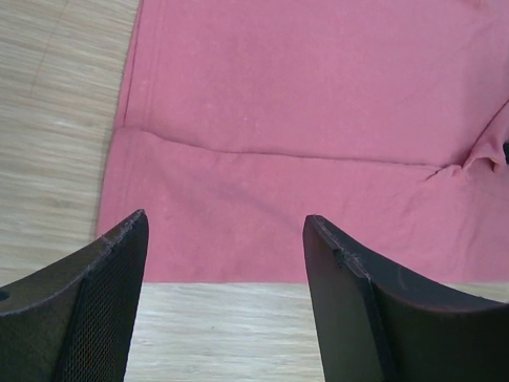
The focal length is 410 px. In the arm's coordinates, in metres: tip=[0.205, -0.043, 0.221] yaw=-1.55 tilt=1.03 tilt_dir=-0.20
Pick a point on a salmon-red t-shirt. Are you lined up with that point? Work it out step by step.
Salmon-red t-shirt: at (315, 71)
Where the gripper would land, going straight down: (145, 218)
Offset right in the image ~ 0.165 m
Offset up in the image ~ 0.146 m
Image right, in the arm's axes = (cos(yaw), sin(yaw)) = (cos(-1.55), sin(-1.55)) = (0.021, -1.000)
Image up, in the arm's axes = (-sin(yaw), cos(yaw)) = (1.000, 0.021)
Move = offset right * image right + offset up * image up = 0.165 * (0.021, -1.000) + 0.146 * (1.000, 0.021) = (0.149, -0.162) m
Goal = tip + move = (0.205, -0.043) + (0.149, -0.162) = (0.354, -0.205) m
Distance to move = sqrt(0.149**2 + (-0.162)**2) = 0.220 m
Lined up (within 0.02 m)? 0.220 >= 0.02, so no
